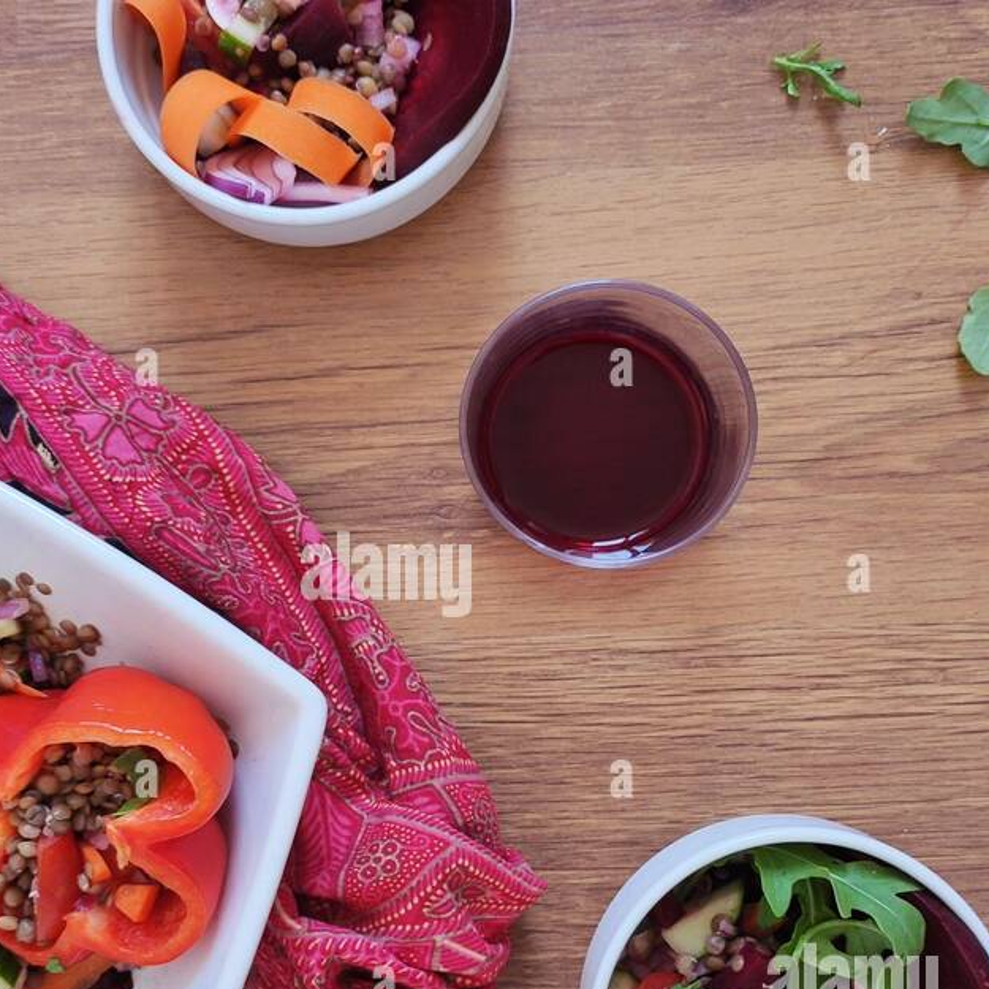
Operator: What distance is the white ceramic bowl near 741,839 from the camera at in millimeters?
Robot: 417 mm.
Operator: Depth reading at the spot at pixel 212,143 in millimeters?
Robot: 439 mm.
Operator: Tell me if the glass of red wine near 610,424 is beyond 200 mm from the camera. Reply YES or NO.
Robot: YES.
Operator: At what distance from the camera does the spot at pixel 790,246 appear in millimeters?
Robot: 472 mm.
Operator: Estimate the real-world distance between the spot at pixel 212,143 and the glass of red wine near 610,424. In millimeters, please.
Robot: 138 mm.
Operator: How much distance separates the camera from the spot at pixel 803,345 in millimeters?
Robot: 472 mm.
